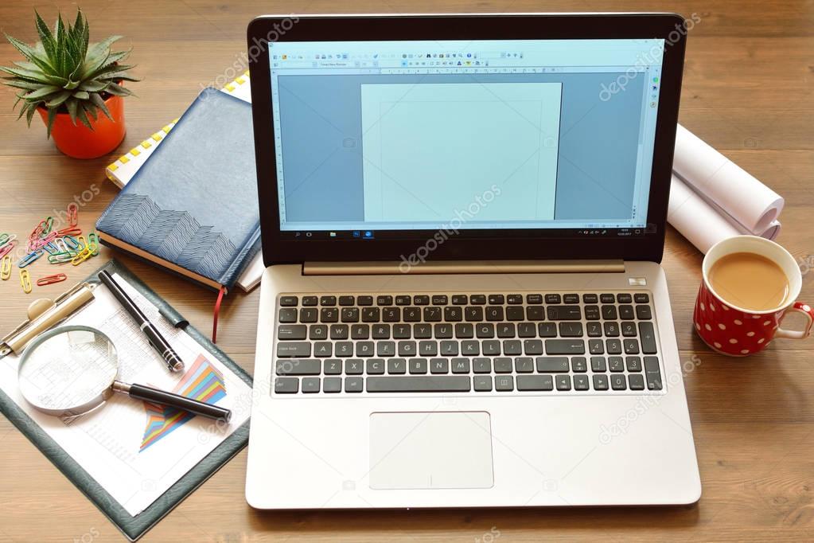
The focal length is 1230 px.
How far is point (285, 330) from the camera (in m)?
1.075
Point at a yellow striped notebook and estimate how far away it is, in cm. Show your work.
Position in the image: (150, 145)
Edges: (158, 130), (255, 285)
Size in pixels = sqrt((255 - 158)^2 + (285 - 130)^2) = 183 px
Real size: about 18.1 cm
Depth = focal length * real size / size in pixels = 1230 * 18.1 / 183 = 121.7 cm
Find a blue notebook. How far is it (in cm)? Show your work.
Position in the image: (193, 196)
Edges: (166, 267), (233, 97)
Size in pixels = sqrt((233 - 166)^2 + (267 - 97)^2) = 183 px
Real size: about 17.6 cm
Depth = focal length * real size / size in pixels = 1230 * 17.6 / 183 = 118.3 cm
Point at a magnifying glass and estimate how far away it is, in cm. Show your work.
Position in the image: (87, 376)
Edges: (21, 360), (231, 412)
Size in pixels = sqrt((231 - 21)^2 + (412 - 360)^2) = 216 px
Real size: about 19.0 cm
Depth = focal length * real size / size in pixels = 1230 * 19.0 / 216 = 108.2 cm
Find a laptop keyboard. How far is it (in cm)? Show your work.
Position in the image: (464, 344)
Edges: (275, 344), (656, 344)
Size in pixels = 656 - 275 = 381 px
Real size: about 33.1 cm
Depth = focal length * real size / size in pixels = 1230 * 33.1 / 381 = 106.9 cm
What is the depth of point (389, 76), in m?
1.044
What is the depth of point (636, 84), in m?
1.045
